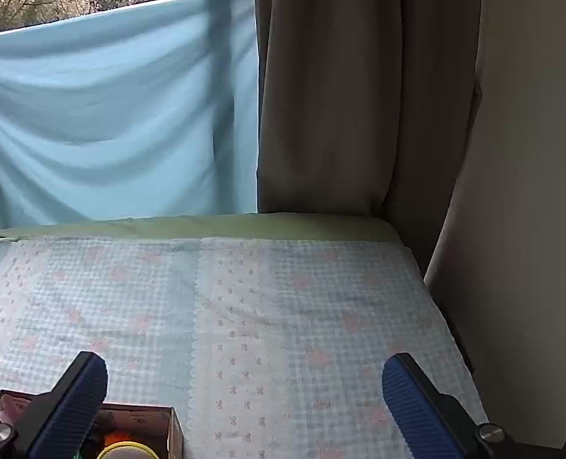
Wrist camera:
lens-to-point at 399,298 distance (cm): 78.2
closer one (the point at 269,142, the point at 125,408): point at 125,408
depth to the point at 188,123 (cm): 108.2
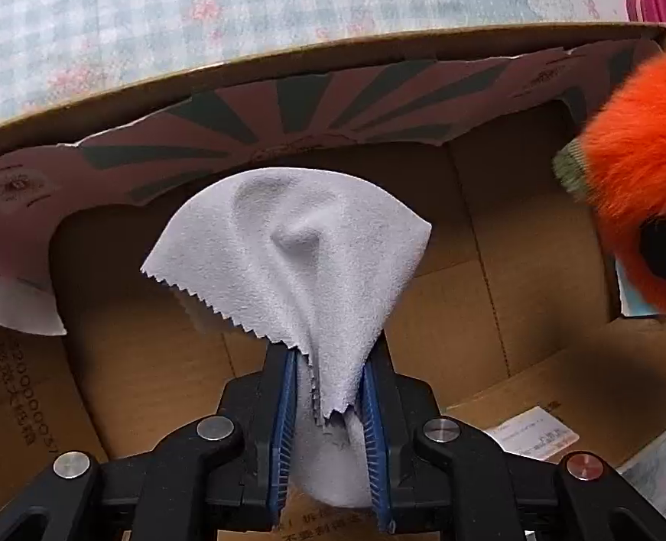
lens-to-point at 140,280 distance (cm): 20.7
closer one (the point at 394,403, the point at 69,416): point at 394,403
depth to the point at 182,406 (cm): 21.2
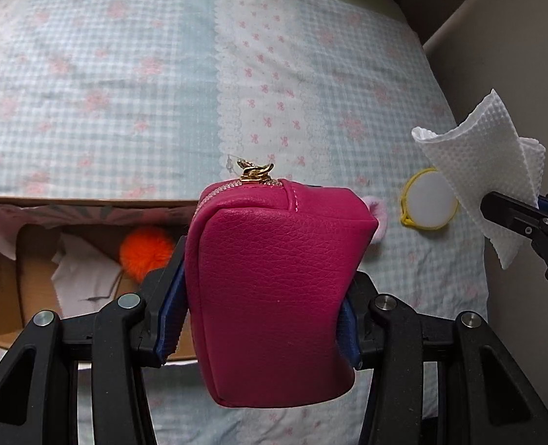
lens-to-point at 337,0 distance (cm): 55.9
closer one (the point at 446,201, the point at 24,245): point at 24,245
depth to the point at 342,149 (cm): 48.9
